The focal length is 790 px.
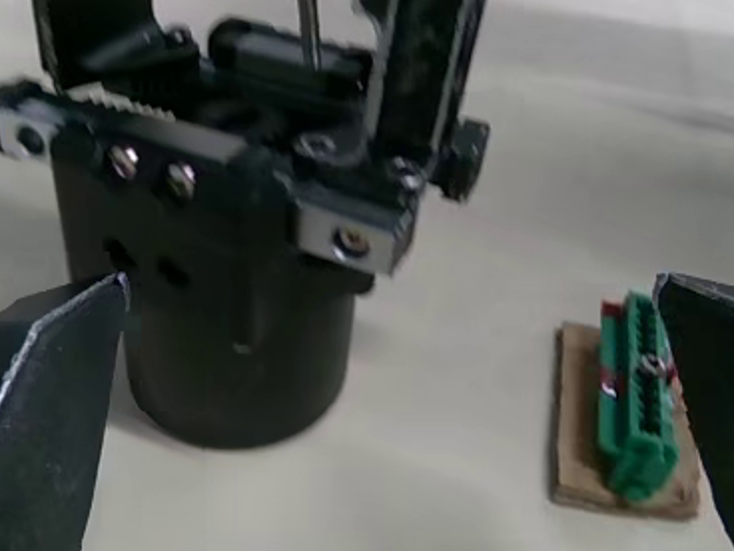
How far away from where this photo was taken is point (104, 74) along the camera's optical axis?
0.133 metres

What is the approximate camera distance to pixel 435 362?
0.577 feet

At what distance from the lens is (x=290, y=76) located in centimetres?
14.2

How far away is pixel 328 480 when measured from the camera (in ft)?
0.488

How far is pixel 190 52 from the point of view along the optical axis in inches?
5.59

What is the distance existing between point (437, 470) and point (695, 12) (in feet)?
0.986

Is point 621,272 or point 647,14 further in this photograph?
point 647,14

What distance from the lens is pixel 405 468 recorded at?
0.153 meters

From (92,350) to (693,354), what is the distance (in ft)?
0.240

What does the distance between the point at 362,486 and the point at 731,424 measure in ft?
0.252

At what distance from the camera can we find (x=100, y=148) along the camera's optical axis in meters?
0.114

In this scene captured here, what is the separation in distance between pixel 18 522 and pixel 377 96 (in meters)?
0.070

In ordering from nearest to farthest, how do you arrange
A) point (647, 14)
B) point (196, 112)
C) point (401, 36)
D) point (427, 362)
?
point (401, 36) → point (196, 112) → point (427, 362) → point (647, 14)

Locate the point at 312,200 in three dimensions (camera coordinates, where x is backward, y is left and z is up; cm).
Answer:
(-11.0, 0.8, 1.1)

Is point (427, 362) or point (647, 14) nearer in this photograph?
point (427, 362)

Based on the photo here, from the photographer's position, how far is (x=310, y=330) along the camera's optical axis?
13.5 centimetres

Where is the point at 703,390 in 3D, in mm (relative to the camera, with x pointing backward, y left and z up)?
(-95, -40, -14)

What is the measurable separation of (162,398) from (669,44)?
278mm

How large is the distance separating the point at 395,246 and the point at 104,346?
41 mm

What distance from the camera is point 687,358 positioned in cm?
10.0

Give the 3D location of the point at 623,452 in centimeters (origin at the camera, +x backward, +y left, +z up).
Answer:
(-14.5, -4.7, -3.2)

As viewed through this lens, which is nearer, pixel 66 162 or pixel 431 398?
pixel 66 162

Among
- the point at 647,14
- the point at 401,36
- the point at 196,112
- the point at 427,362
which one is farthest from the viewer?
the point at 647,14
